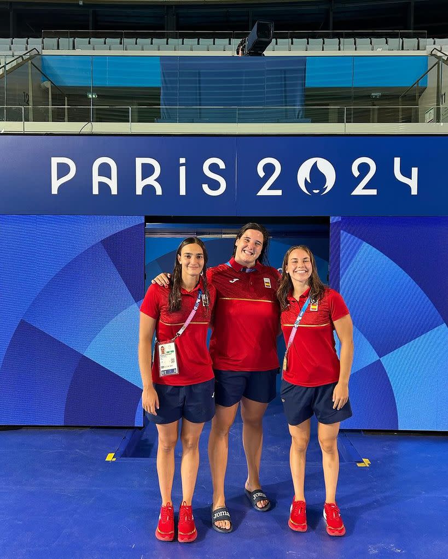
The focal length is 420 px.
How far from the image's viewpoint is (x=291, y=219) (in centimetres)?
392

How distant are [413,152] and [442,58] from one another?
4.83 ft

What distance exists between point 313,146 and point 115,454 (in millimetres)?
3007

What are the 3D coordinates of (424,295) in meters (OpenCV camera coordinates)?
(1.74, 0.14, 3.67)

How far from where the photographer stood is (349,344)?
2.27m

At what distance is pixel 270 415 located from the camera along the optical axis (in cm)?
418

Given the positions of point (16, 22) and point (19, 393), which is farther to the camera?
point (16, 22)

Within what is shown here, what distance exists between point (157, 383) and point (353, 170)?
2.47 metres

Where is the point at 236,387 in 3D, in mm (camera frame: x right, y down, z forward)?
(70, 624, 2441)

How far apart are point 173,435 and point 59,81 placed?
3645 millimetres

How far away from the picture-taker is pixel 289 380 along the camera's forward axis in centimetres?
240

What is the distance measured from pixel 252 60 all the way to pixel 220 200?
1.62 meters

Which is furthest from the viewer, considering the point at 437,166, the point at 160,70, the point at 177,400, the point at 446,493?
the point at 160,70

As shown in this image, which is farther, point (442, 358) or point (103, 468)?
point (442, 358)

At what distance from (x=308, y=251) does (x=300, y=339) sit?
0.49 m

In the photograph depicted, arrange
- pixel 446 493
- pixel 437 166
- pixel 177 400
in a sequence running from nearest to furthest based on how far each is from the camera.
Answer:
pixel 177 400 < pixel 446 493 < pixel 437 166

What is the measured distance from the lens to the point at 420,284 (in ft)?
12.0

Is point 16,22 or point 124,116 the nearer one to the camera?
point 124,116

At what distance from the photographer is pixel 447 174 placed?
3.56 meters

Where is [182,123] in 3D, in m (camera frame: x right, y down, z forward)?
(-0.39, -1.47, 3.98)

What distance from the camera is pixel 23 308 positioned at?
147 inches

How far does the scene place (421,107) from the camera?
3959 millimetres

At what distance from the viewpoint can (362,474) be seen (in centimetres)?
304
